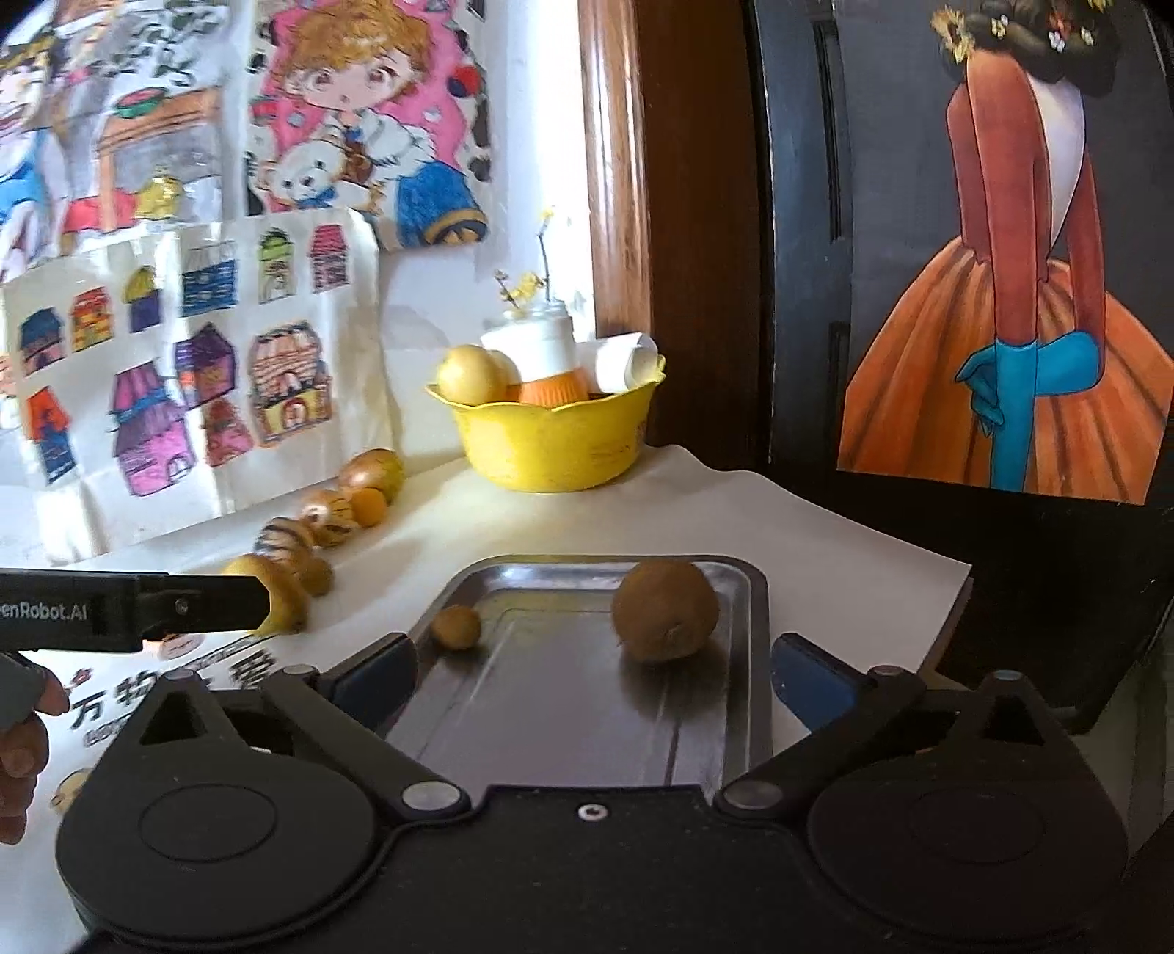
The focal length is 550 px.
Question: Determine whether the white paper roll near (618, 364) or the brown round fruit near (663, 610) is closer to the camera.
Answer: brown round fruit

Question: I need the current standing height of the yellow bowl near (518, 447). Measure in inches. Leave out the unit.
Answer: 3.5

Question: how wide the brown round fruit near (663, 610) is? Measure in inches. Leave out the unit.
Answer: 2.1

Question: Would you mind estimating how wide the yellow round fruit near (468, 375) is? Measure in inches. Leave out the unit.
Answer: 2.1

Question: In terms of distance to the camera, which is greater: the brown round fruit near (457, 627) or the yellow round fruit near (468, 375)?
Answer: yellow round fruit

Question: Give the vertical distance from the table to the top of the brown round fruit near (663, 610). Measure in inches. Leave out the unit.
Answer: 2.2

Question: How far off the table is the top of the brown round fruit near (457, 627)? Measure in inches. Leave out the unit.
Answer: 0.8

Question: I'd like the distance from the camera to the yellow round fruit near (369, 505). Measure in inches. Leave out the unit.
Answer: 17.7

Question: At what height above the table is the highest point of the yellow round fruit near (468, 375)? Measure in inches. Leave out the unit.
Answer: 5.3

